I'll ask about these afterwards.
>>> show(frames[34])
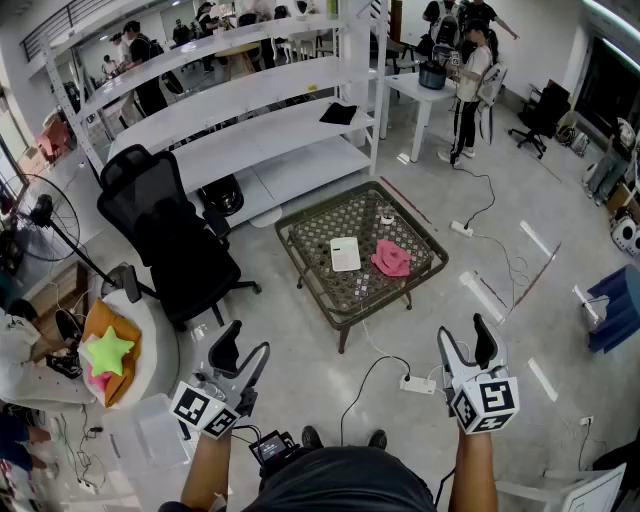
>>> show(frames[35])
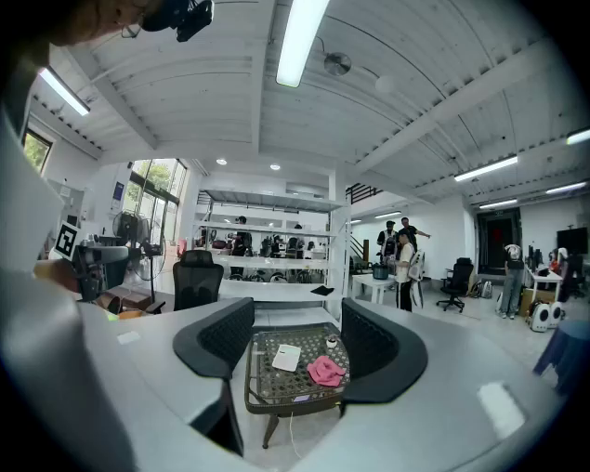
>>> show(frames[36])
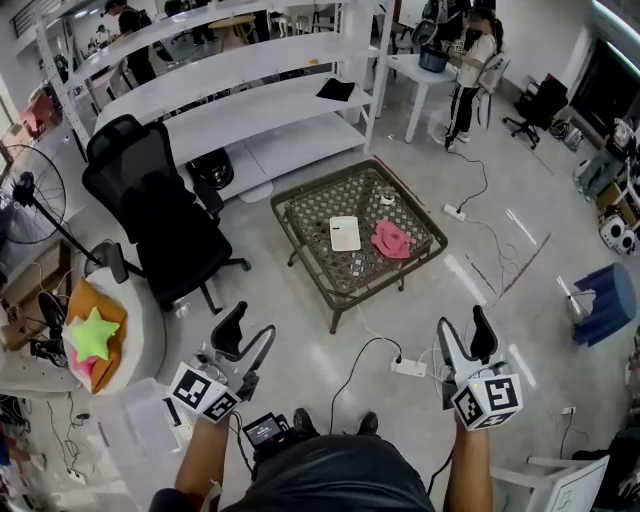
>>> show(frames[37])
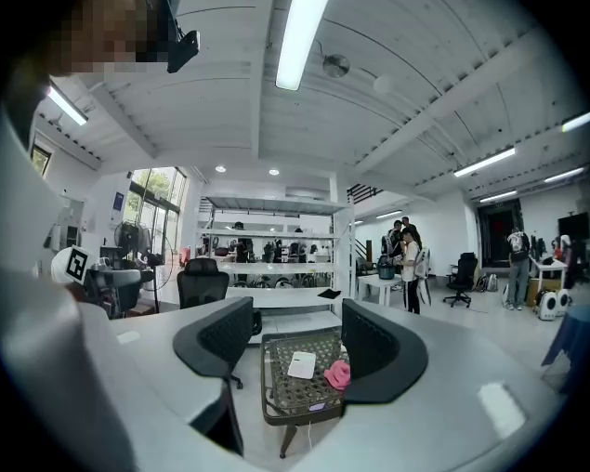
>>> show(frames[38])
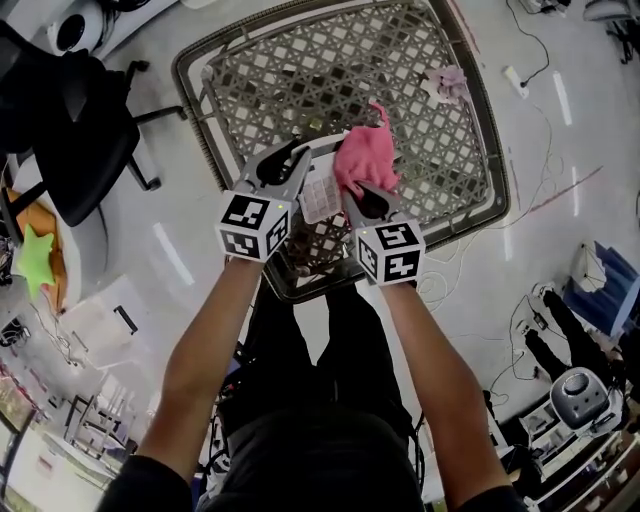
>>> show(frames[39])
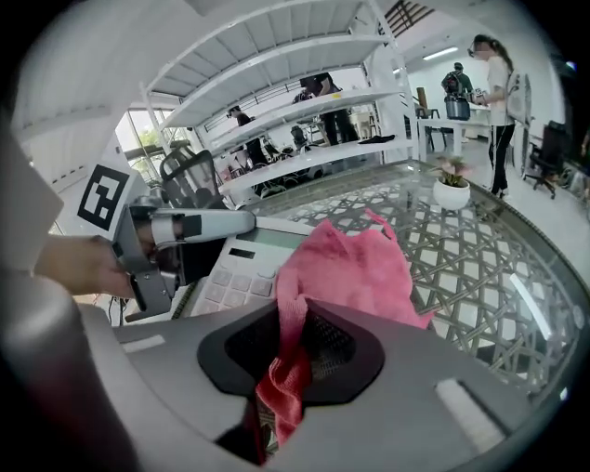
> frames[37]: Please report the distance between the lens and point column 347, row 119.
1.40 m.
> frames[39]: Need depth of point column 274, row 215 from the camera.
0.38 m.
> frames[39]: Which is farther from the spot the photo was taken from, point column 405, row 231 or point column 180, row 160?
Point column 180, row 160.
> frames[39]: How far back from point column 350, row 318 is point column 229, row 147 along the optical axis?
1.14 m.
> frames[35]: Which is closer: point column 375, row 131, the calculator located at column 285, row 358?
The calculator located at column 285, row 358.
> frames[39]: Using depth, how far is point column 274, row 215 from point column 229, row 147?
1.35 m.
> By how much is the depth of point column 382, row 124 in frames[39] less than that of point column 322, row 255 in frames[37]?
3.36 m.
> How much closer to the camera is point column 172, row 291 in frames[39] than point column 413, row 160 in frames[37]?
1.86 m.
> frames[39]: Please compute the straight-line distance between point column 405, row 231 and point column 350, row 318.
0.19 m.
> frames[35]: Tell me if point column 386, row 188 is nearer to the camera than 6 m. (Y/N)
Y.
